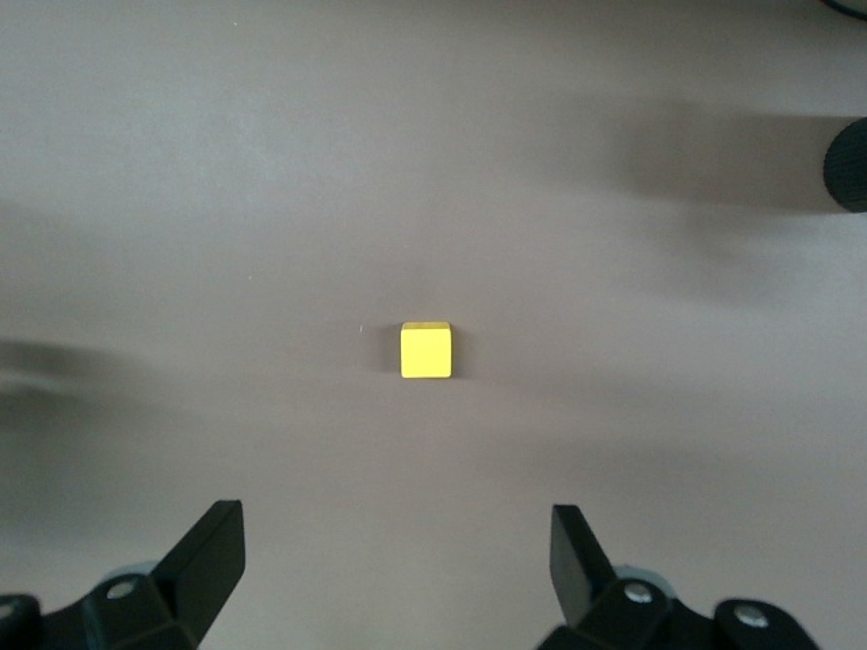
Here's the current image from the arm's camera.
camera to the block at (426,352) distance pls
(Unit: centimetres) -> 52 cm
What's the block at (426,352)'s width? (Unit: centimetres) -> 5 cm
